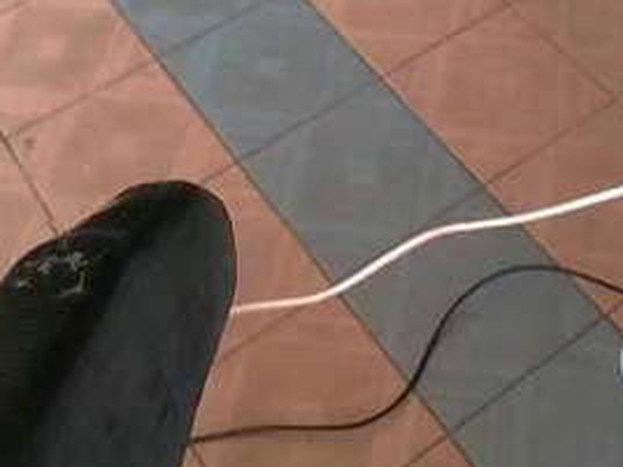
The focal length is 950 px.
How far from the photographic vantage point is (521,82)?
1.057 m

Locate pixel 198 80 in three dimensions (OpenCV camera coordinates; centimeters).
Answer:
(-12.8, -17.9, 113.2)

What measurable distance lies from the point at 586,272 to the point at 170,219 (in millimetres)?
894

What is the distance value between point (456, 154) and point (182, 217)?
3.132 ft

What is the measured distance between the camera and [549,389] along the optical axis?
888 mm

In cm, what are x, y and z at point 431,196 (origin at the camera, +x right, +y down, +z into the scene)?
(12.8, -4.0, 100.7)

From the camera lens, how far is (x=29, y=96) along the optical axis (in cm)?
115.7

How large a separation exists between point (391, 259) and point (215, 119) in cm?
27.5

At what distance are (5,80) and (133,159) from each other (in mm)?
205

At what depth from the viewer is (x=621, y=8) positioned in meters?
1.086

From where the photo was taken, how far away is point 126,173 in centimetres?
108.5

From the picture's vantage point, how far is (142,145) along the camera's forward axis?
3.606ft

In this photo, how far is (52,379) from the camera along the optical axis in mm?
67

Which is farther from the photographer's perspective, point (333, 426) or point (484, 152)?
point (484, 152)

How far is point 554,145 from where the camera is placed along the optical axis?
1.010m

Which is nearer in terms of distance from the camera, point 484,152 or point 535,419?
point 535,419

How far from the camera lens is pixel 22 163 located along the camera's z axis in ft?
3.650

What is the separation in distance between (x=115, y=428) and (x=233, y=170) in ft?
3.265

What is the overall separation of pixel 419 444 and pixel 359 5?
0.544 m

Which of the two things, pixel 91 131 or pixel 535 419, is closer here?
pixel 535 419

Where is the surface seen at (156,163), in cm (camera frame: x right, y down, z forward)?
(-16.6, -7.8, 108.4)
